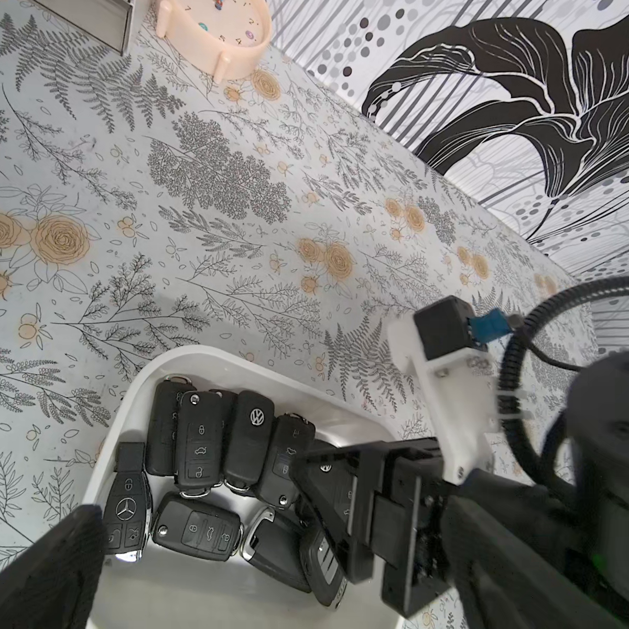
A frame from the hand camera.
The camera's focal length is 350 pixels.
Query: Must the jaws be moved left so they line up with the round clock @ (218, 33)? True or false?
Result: true
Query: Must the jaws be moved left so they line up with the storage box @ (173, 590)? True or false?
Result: true
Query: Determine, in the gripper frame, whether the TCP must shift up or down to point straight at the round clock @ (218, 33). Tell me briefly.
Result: Go up.
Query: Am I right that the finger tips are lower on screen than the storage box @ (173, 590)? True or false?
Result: False.
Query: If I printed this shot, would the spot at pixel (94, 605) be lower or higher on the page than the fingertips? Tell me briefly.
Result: In the shot, the spot at pixel (94, 605) appears lower than the fingertips.
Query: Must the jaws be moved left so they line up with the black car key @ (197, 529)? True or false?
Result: true
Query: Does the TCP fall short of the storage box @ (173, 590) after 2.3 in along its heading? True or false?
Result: true
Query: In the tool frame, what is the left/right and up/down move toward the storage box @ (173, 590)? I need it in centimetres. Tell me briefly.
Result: Move 6.9 cm to the left and 19.5 cm down.
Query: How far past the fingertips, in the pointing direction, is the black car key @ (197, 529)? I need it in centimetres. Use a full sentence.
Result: Looking down the gripper's axis, the fingertips are behind the black car key @ (197, 529) by 10.3 cm.
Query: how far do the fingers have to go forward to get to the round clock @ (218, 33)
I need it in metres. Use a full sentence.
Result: The fingertips would come level with the round clock @ (218, 33) after a forward move of 0.402 m.
